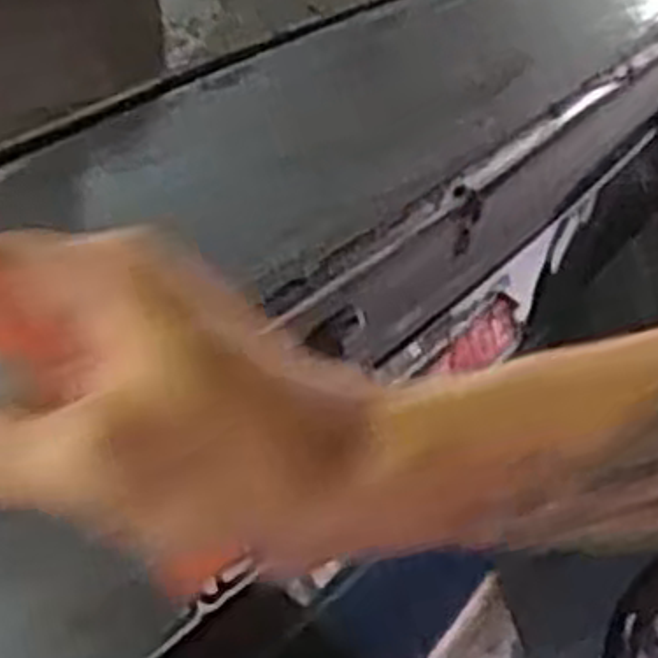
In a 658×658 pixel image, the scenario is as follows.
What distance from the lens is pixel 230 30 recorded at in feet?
1.85

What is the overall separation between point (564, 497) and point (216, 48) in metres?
0.33

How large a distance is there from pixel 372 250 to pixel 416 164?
66 mm

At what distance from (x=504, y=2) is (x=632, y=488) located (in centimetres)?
44.1

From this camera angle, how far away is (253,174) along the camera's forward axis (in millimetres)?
479

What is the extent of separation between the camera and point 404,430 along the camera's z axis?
279mm

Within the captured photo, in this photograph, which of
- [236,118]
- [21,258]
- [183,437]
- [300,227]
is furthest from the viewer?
[236,118]

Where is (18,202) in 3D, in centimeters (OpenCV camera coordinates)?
(-11.5, -4.7, 43.2)

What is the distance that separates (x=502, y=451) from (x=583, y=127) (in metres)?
0.38

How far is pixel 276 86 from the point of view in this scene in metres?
0.53

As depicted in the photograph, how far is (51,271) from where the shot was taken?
28.8 centimetres

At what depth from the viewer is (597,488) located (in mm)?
286

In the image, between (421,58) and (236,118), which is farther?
(421,58)

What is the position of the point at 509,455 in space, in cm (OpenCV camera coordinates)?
(4.2, 3.0, 28.1)

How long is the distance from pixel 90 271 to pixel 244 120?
0.764ft

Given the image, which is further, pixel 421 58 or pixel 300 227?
pixel 421 58

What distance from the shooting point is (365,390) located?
0.29 m

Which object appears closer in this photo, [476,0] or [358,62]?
[358,62]

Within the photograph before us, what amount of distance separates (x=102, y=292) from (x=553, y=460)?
114 millimetres

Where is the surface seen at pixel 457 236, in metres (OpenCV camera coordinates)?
(0.055, -0.040, 0.520)

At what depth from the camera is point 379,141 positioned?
0.53 metres

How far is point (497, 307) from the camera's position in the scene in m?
0.58

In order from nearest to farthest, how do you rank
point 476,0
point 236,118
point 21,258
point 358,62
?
point 21,258, point 236,118, point 358,62, point 476,0
